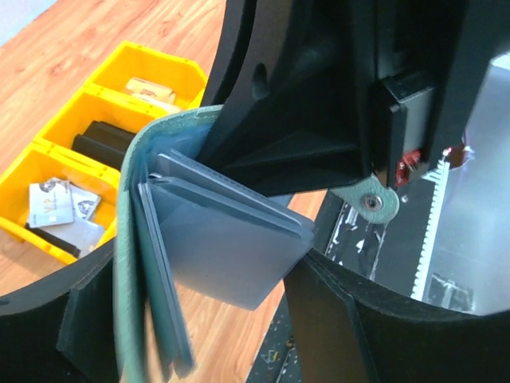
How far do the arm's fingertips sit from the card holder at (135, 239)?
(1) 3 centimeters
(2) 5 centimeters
2
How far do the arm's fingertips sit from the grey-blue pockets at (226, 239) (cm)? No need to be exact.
4 centimeters
